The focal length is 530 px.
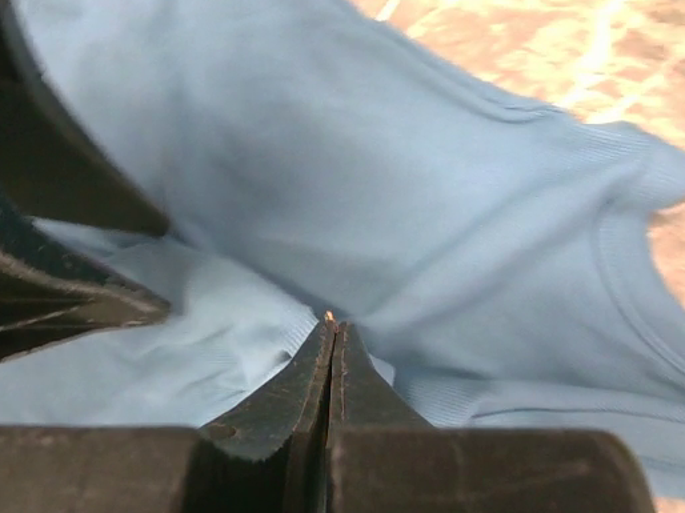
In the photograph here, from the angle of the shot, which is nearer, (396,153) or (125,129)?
(396,153)

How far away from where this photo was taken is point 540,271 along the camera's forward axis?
0.229 meters

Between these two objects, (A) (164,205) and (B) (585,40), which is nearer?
(B) (585,40)

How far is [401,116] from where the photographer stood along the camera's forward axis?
240 millimetres

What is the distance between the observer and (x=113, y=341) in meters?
0.262

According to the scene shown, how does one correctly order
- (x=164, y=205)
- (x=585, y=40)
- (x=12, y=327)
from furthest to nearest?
(x=164, y=205) → (x=585, y=40) → (x=12, y=327)

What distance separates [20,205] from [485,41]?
0.209 m

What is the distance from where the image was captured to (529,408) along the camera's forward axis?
227 mm

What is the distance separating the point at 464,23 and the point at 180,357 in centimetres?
20.4

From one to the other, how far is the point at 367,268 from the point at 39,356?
17.9 centimetres

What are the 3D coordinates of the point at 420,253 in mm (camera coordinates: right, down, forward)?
(35, -1, 236)

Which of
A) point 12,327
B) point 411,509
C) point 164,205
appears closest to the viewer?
point 411,509

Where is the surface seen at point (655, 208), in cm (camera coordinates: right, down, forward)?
(13.3, -2.0, 21.9)

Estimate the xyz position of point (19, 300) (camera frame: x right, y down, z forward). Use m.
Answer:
(-0.109, 0.015, 0.178)

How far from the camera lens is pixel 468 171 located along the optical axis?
0.235m

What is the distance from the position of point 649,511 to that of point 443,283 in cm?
20.5

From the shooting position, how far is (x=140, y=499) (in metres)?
0.031

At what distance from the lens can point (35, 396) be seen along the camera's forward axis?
0.276 meters

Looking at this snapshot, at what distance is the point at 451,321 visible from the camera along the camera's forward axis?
0.770ft

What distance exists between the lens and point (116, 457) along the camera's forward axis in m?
0.033

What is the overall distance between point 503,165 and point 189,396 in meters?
0.182

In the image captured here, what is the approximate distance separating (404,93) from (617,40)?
0.095 meters
